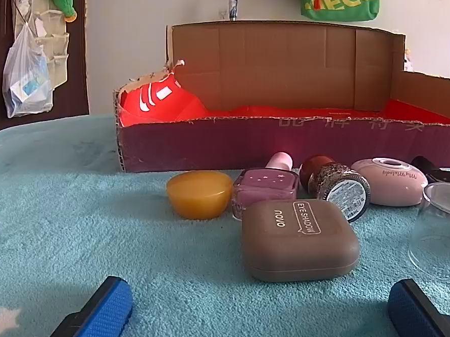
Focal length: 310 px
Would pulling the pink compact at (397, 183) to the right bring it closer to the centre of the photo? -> no
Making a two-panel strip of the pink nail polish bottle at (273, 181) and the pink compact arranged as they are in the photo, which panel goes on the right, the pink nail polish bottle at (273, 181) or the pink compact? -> the pink compact
